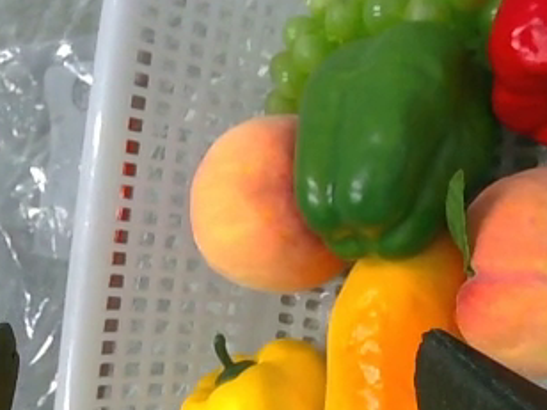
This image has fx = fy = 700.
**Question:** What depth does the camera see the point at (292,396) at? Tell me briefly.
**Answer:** Approximately 0.292m.

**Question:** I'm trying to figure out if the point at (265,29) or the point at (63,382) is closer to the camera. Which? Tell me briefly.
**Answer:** The point at (63,382).

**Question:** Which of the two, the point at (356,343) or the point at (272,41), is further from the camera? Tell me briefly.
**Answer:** The farther one is the point at (272,41).

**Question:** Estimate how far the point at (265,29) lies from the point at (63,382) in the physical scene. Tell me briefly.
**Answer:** I'd say 0.201m.

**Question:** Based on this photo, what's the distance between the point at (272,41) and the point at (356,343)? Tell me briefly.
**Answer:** roughly 0.170m

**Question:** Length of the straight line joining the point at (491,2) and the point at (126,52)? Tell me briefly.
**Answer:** It's about 0.156m.

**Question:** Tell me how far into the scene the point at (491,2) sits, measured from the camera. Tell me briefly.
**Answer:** About 0.282m.

